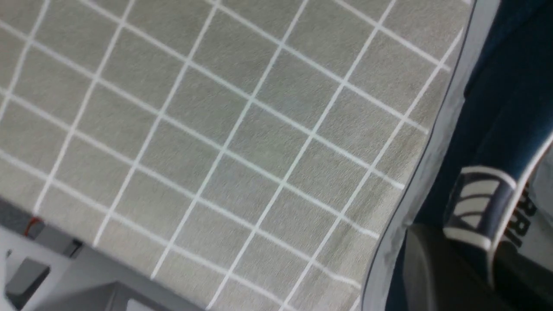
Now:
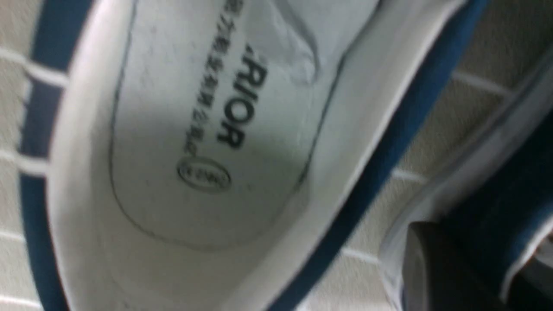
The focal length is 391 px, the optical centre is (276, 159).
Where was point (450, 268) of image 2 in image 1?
on the gripper
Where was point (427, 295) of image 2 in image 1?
on the gripper
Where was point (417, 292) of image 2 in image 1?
on the gripper
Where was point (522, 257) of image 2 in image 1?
moved
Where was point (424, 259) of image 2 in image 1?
on the gripper
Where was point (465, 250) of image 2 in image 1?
on the gripper
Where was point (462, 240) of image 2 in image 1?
on the gripper
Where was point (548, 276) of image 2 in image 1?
on the gripper
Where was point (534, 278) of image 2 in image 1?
on the gripper
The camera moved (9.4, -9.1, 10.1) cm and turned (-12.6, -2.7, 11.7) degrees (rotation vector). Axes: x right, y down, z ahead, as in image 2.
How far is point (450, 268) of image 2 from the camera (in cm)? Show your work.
In image 1: it moves with the camera, so can't triangulate
Depth by eye: about 8.9 cm
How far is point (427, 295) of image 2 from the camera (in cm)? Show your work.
In image 1: it moves with the camera, so can't triangulate
Depth by eye: about 8.0 cm
